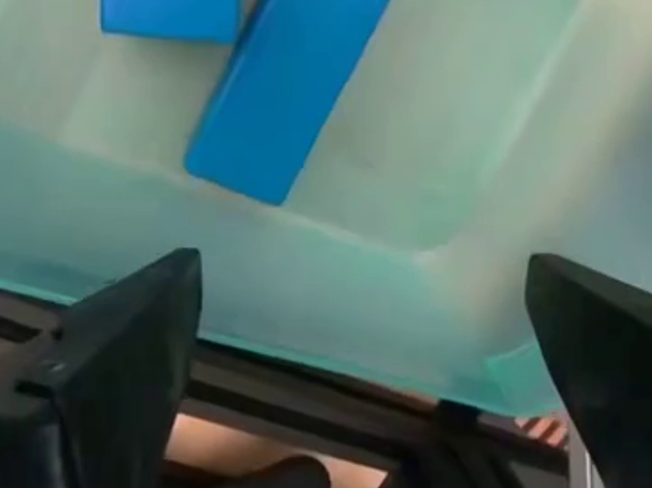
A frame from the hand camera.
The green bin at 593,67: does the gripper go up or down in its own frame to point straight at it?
Move up.
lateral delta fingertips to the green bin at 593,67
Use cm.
Looks like 7.7 cm right.
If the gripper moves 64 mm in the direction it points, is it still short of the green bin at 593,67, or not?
Yes
